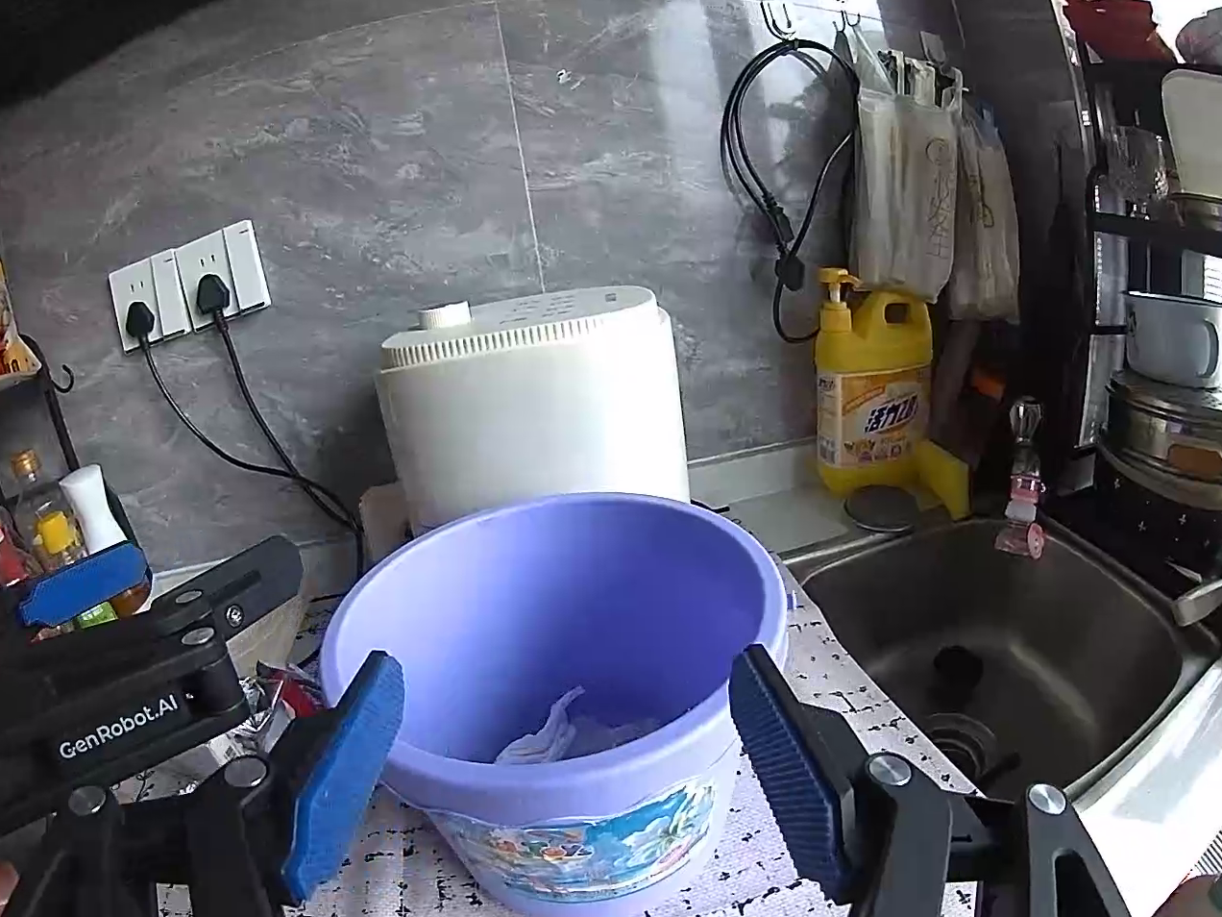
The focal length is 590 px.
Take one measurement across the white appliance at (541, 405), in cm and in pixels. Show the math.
True span ≈ 18.9 cm
Endpoints: (385, 424), (678, 389)
Span in the image = √((678 − 385)² + (424 − 389)²) = 295 px
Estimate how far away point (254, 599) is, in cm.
13.7
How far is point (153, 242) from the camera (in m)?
0.439
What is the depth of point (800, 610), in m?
0.453
